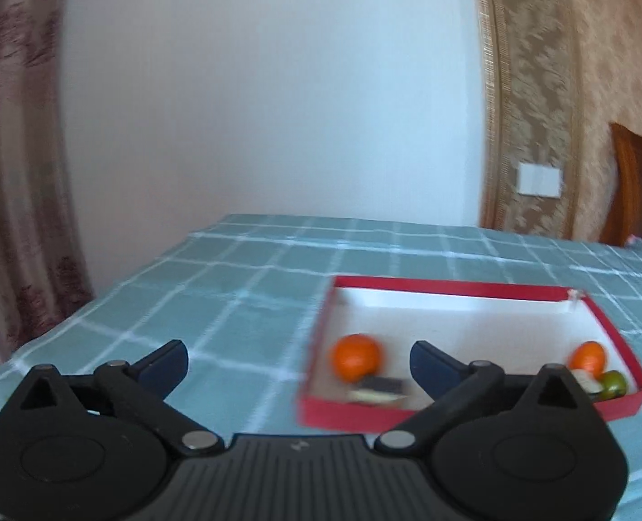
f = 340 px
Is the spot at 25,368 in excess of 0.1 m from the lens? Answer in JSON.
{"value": true}
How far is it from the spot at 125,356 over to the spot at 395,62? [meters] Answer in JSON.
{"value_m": 0.889}
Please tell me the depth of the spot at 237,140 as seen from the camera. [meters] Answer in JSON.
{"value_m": 0.830}
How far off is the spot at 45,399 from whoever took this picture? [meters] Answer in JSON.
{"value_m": 0.067}
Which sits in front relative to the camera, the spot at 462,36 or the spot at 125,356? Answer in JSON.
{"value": "spot at 125,356"}
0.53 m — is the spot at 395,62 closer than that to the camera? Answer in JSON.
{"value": false}
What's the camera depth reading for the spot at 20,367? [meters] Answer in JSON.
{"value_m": 0.233}
